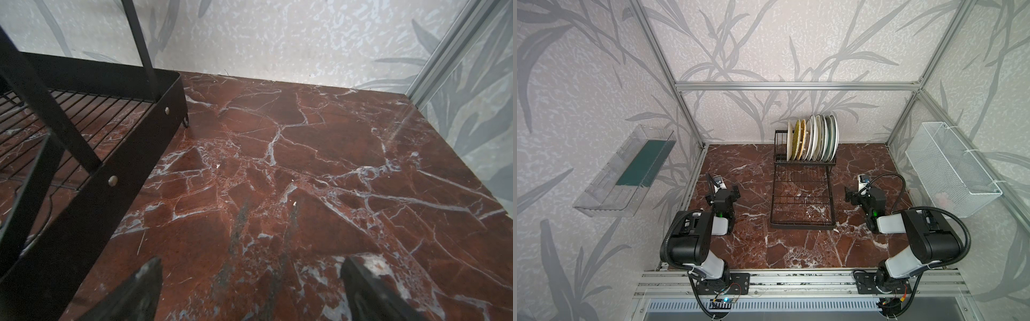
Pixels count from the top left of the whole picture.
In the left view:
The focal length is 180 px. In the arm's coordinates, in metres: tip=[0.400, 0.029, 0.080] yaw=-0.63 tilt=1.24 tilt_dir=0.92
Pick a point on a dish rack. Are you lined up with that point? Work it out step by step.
Dish rack: at (133, 155)
Going straight down, the gripper lands at: (247, 295)
Error right in the picture ≈ -0.110 m
Error up in the picture ≈ 0.089 m
Picture right, in the arm's axes = (cos(yaw), sin(yaw)) = (cos(-0.63), sin(-0.63)) = (0.808, -0.589)
Picture up, in the arm's axes = (-sin(yaw), cos(yaw)) = (0.589, 0.808)
Move = error right × picture right + error up × picture up = -0.110 × (0.808, -0.589) + 0.089 × (0.589, 0.808) = (-0.036, 0.137) m
Goal = tip + move = (0.400, 0.029) + (-0.036, 0.137) = (0.364, 0.166) m
Length of the move = √((-0.036)² + 0.137²) = 0.142 m
Lined up (within 0.02 m)? 0.142 ≥ 0.02, so no
